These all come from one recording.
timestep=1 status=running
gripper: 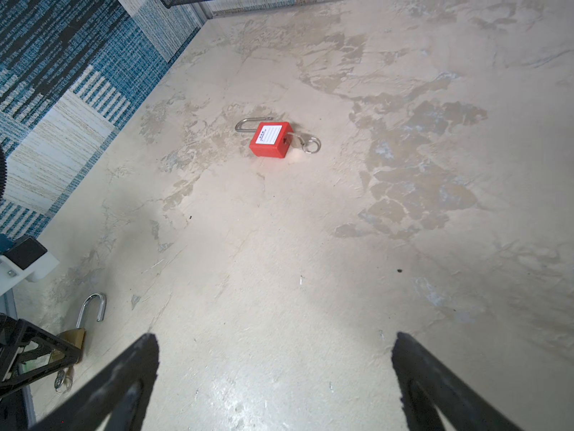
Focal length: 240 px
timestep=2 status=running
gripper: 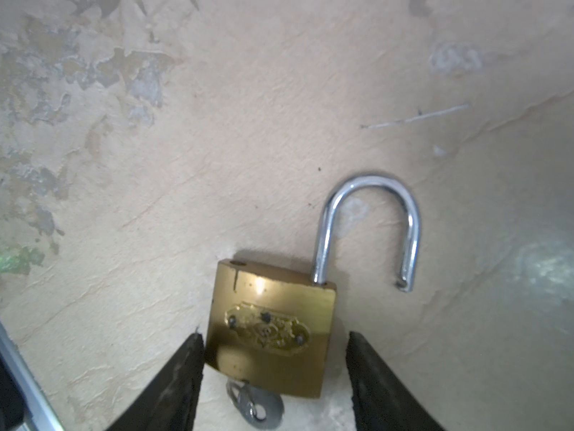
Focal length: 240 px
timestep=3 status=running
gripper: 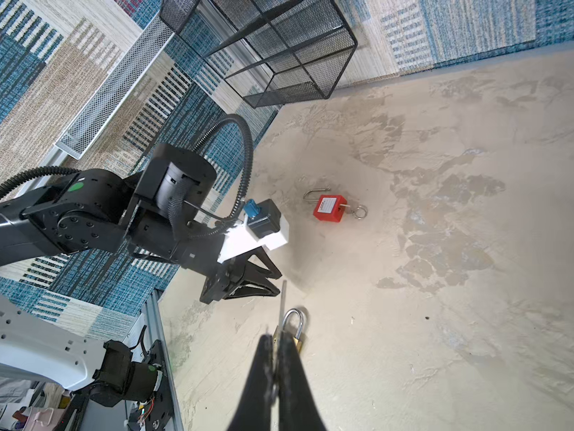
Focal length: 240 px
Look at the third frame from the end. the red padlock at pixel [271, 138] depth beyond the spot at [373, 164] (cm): 4
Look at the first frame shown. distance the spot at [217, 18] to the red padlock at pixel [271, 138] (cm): 49
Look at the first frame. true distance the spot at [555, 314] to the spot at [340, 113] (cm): 24
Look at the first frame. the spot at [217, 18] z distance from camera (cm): 58
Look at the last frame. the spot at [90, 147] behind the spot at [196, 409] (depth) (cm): 19
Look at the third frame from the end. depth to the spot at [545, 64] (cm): 23
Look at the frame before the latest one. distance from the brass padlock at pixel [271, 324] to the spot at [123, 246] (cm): 8
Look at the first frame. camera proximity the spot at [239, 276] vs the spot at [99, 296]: spot at [239, 276]
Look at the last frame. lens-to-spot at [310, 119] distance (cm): 63
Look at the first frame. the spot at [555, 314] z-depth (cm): 16
